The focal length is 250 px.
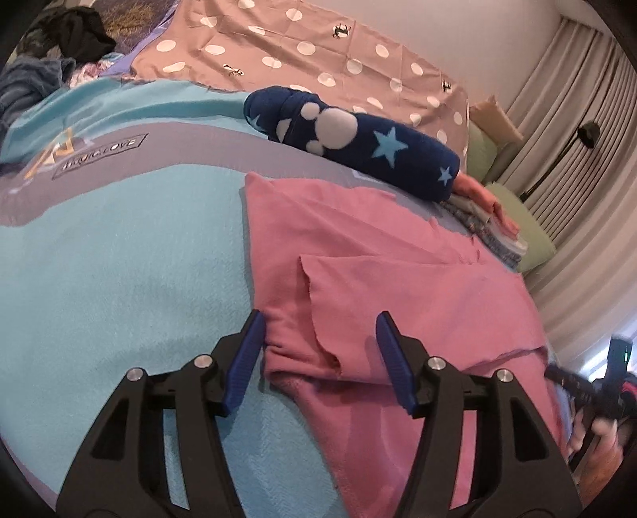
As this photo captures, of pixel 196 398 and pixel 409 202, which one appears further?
pixel 409 202

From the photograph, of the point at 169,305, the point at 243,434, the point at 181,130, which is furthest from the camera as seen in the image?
the point at 181,130

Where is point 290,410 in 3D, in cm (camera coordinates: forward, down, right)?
(9.3, 7.0, -1.3)

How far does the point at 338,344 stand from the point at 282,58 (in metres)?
0.881

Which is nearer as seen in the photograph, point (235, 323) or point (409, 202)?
point (235, 323)

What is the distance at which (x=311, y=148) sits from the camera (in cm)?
33.7

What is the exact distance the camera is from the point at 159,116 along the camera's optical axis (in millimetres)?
304

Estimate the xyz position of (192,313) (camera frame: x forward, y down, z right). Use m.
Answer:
(0.105, 0.029, -0.061)

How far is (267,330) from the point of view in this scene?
0.110m

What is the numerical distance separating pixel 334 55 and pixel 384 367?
1002 millimetres

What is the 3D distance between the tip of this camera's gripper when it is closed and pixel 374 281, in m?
0.042

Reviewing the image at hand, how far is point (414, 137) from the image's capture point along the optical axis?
31.3 cm

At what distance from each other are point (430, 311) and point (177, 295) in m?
0.160

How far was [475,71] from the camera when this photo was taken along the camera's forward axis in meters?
0.892

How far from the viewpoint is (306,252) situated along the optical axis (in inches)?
5.77

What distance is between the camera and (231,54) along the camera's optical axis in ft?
1.792

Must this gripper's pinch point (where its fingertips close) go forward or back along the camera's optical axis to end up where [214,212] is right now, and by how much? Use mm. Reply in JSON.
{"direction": "forward", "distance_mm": 23}

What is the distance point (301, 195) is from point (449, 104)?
3.910ft

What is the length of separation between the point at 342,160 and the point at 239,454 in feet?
1.141

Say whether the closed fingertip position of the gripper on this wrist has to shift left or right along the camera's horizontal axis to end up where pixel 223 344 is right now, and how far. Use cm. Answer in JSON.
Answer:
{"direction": "left", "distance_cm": 3.7}

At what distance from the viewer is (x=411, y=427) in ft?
0.321

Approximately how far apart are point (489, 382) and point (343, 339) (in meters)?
0.069

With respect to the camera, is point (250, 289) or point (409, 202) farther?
point (409, 202)

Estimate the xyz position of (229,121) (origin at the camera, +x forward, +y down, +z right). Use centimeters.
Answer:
(37.2, -23.5, -16.0)

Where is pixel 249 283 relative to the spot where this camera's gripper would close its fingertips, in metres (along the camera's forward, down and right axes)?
(-0.001, -0.018, -0.038)

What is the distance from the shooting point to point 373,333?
117 mm

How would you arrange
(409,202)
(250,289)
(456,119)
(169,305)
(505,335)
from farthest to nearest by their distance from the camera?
(456,119)
(409,202)
(505,335)
(250,289)
(169,305)
